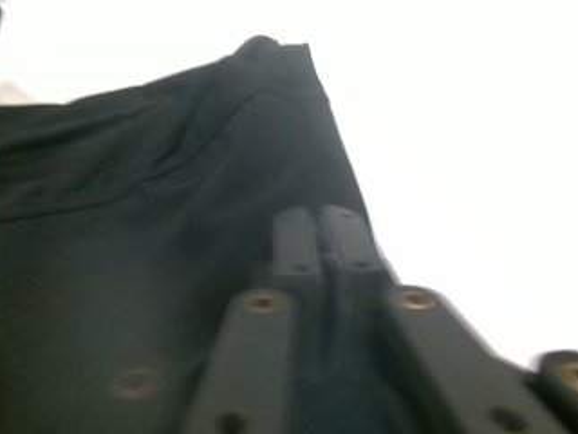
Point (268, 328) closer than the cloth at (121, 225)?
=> Yes.
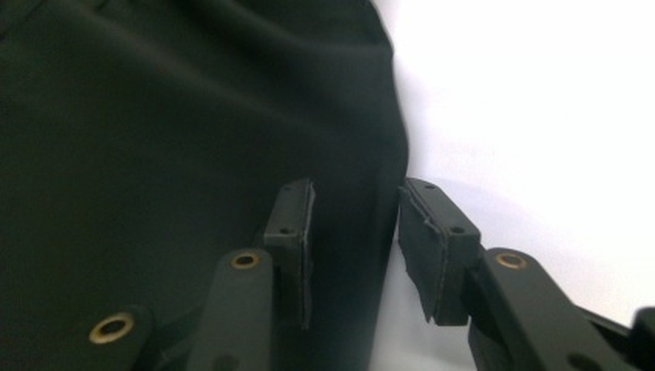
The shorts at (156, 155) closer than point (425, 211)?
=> No.
